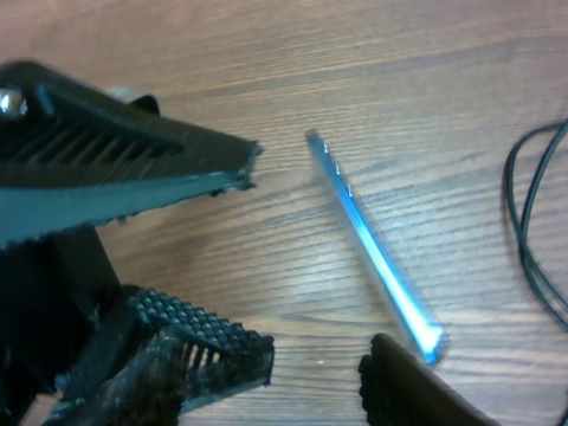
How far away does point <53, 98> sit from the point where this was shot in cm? 9.9
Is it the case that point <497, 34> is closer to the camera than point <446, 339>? No
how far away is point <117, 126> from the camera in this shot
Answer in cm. 9.4
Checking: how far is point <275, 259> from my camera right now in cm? 31.0
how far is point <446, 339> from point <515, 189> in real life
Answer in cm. 12.5
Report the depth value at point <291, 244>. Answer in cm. 31.1
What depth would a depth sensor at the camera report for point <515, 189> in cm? 29.2
